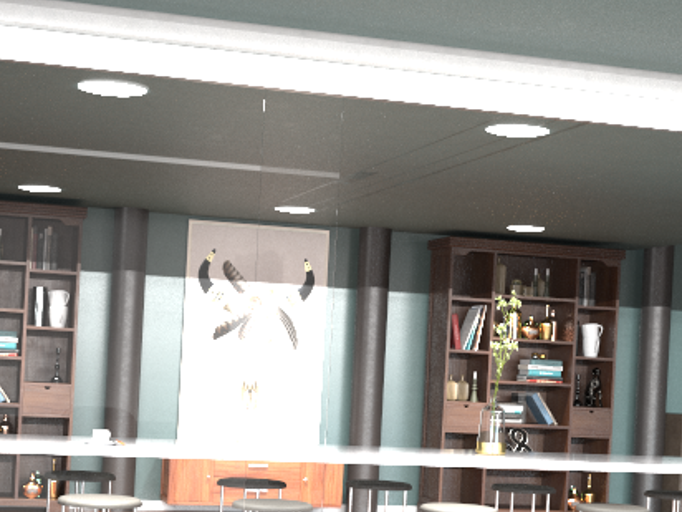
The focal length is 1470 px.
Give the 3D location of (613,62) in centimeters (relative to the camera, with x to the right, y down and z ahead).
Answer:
(82, -58, 447)

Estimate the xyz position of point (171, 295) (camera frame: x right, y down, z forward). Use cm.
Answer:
(-49, 12, 425)

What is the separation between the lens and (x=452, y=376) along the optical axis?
34.7 ft

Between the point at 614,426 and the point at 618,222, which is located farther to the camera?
the point at 614,426

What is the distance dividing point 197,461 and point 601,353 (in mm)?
6805

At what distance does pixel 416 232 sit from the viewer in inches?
417

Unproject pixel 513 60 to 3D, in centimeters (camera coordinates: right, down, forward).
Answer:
(52, -59, 448)

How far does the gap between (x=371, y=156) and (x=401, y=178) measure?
0.74 m

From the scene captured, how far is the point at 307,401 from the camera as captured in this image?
435 centimetres

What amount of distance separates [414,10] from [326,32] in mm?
426

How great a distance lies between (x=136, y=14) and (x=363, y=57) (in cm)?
67

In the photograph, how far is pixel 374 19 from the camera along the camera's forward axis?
410 cm

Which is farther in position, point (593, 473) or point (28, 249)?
point (593, 473)

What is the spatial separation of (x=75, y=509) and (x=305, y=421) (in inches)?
28.2

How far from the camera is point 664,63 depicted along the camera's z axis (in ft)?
14.6

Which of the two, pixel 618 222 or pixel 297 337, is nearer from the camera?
pixel 297 337

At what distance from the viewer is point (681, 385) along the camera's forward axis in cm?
1114

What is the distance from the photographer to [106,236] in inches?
166

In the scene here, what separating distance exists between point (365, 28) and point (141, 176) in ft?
2.50

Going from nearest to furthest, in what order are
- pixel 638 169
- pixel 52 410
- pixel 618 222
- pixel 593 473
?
pixel 52 410, pixel 638 169, pixel 618 222, pixel 593 473

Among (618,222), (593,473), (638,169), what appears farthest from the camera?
(593,473)

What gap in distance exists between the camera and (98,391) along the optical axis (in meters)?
4.18

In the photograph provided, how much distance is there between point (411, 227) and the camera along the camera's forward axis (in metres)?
10.2
